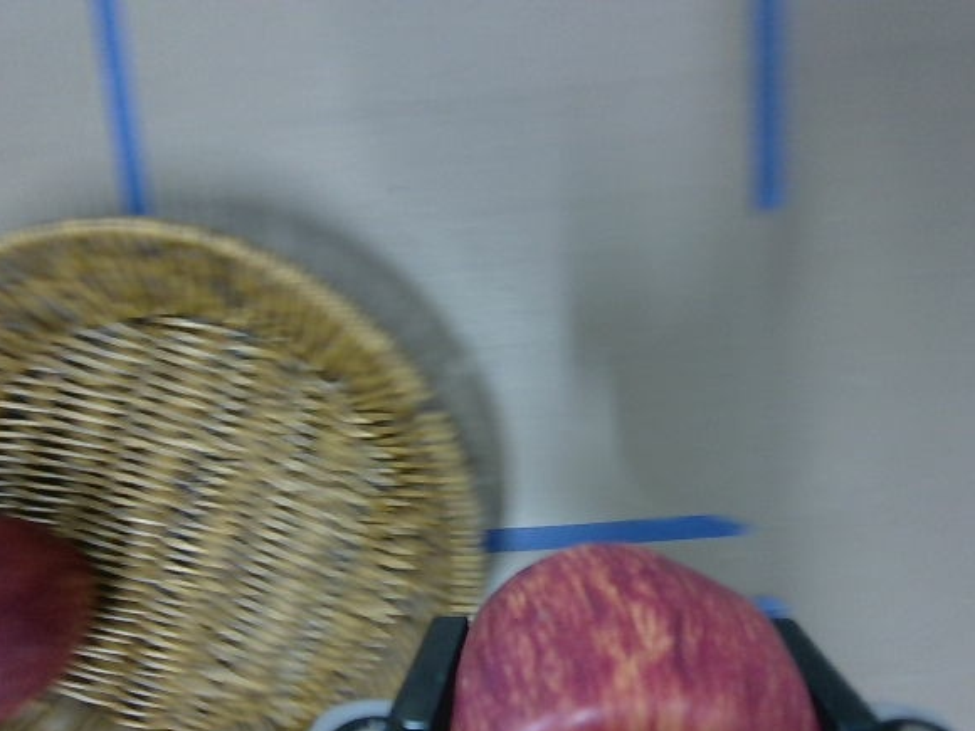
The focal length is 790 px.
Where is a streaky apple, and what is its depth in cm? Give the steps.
Position in the image: (622, 679)
Endpoints: (458, 675), (801, 675)
Apparent size = 801 - 458 = 343 px
Actual size ≈ 5.2 cm
Depth = focal length · actual size / apparent size = 790 · 5.2 / 343 = 12.0 cm
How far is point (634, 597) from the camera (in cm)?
12.3
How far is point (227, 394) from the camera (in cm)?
32.0
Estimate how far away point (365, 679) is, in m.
0.335
